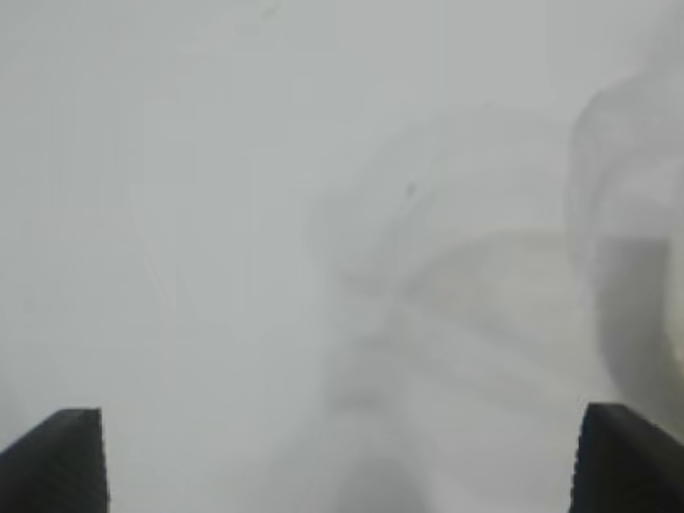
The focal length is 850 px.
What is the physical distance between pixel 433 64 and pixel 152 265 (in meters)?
0.110

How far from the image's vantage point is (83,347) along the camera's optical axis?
0.228 m

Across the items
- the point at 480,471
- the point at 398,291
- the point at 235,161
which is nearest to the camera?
the point at 480,471

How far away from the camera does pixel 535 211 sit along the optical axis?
0.227 m

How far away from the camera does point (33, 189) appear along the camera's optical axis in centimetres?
27.1

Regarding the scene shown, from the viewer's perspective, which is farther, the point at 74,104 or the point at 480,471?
the point at 74,104

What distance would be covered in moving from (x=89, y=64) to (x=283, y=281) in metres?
0.134

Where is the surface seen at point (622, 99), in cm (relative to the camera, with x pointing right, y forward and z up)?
(8.1, 24.7, 4.6)

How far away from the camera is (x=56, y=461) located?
103mm

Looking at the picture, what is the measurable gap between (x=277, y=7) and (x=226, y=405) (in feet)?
0.538

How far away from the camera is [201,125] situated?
0.277 m

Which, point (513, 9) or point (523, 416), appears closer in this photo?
point (523, 416)

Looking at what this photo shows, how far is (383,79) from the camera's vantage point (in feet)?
0.900

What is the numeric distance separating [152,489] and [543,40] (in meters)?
0.179

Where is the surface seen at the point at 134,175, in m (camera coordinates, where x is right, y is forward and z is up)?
(-0.065, 0.268, 0.025)

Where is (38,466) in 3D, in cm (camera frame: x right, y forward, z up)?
(-3.5, 10.0, -2.4)

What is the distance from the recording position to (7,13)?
1.121ft

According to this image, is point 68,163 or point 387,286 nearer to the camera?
point 387,286

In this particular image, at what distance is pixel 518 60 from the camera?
0.267 metres

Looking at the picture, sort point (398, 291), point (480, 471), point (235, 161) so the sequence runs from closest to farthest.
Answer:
point (480, 471)
point (398, 291)
point (235, 161)

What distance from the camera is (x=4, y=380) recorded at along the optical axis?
225 millimetres

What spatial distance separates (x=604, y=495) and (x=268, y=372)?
113 millimetres

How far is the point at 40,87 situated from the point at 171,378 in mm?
143
